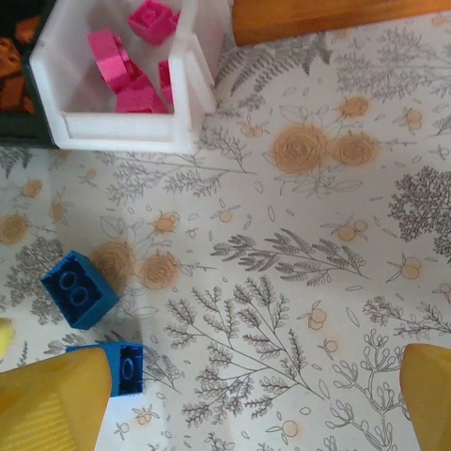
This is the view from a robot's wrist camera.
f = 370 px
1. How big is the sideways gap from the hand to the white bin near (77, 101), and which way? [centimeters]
14.5 centimeters to the left, approximately.
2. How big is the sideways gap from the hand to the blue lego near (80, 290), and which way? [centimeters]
12.1 centimeters to the left, approximately.
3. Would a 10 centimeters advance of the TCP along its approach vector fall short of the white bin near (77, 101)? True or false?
true
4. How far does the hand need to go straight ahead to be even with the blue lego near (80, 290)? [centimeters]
The blue lego near (80, 290) is 14.7 centimeters ahead.
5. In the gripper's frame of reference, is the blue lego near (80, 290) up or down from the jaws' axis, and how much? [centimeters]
Go 8.0 centimeters down.
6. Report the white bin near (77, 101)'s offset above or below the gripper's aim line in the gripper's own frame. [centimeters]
You'd move 3.7 centimeters up.
